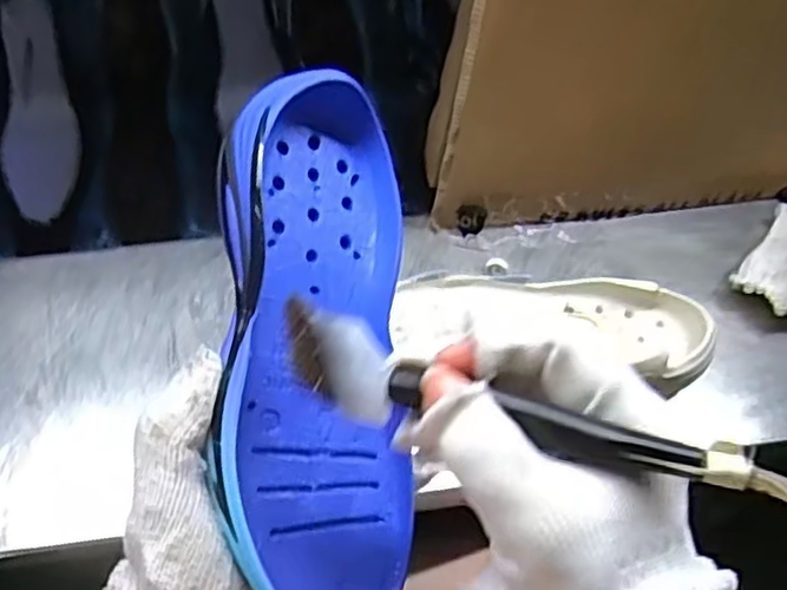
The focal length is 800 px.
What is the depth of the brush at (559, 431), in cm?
26.7
